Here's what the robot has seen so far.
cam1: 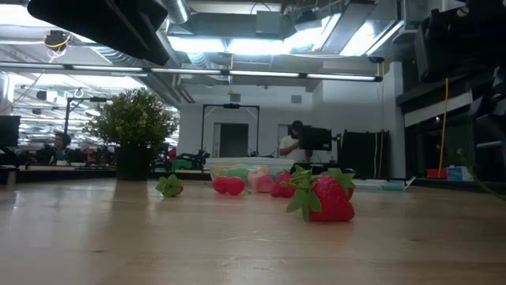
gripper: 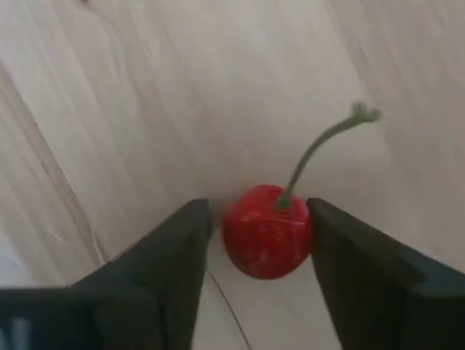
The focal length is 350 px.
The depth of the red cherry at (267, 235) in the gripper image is 0.09 meters.
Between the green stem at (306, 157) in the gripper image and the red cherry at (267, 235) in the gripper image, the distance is 0.03 meters.
